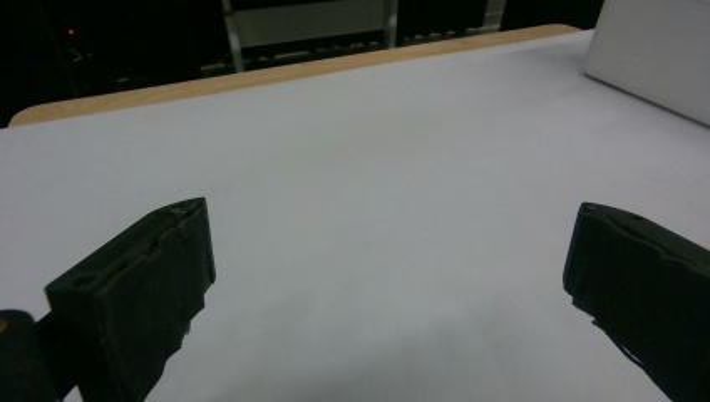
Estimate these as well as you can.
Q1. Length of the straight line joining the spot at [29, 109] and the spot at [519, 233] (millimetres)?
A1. Around 488 mm.

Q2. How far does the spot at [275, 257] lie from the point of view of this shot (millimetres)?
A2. Approximately 207 mm.

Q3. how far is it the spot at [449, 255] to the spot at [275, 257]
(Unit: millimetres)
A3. Around 99 mm, point to point.

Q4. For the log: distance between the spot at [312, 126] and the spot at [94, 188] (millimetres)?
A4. Roughly 169 mm in a straight line.

